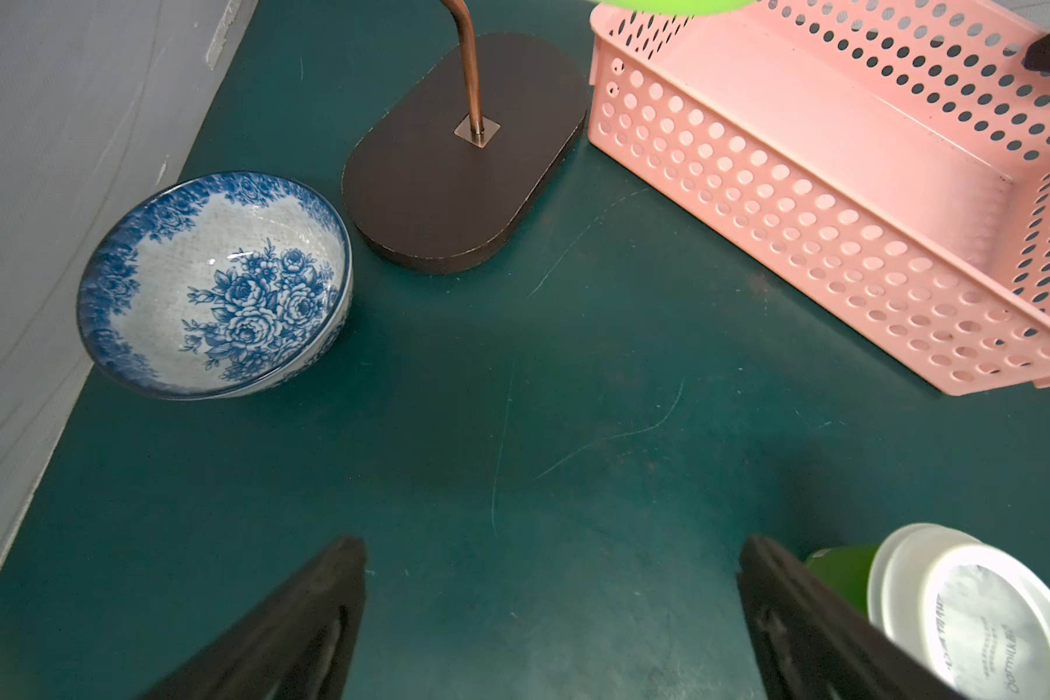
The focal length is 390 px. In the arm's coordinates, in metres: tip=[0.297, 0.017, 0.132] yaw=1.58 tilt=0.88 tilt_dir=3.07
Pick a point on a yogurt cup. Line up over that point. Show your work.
Yogurt cup: pixel (976, 619)
Where the gripper would land: (531, 541)
Gap right in the image ≈ 0.167 m
Gap up in the image ≈ -0.023 m
Image right, in the arm's axes = (cos(yaw), sin(yaw)) = (cos(1.58), sin(1.58)) = (-0.009, 1.000)
Image up, in the arm's axes = (-sin(yaw), cos(yaw)) = (-1.000, -0.009)
Move = gap right * image right + gap up * image up = 0.167 * (-0.009, 1.000) + (-0.023) * (-1.000, -0.009) = (0.021, 0.167) m
Target = tip + move = (0.297, 0.017) + (0.021, 0.167) = (0.318, 0.184) m
Length of the move = sqrt(0.021^2 + 0.167^2) = 0.168 m
Already lined up (within 0.02 m)? 0.168 >= 0.02, so no
